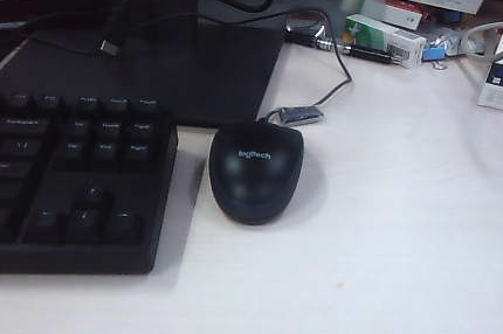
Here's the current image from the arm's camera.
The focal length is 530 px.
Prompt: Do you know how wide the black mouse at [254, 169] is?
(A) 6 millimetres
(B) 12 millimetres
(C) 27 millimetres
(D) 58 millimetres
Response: D

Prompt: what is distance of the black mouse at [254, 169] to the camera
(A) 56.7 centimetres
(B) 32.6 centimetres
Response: B

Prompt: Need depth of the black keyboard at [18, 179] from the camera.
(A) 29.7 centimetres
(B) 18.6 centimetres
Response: A

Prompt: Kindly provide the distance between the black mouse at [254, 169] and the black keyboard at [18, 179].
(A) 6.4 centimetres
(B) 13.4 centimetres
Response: B

